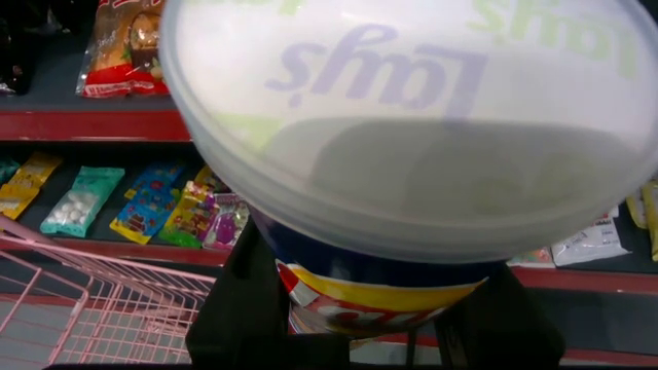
> How far from the camera would you say the point at column 97, row 246 is?
77.6 centimeters
> What is the depth value of the point at column 599, row 228?
65.6 centimeters
> Tell me the distance between the camera and the point at column 120, row 165.
90.4 centimeters
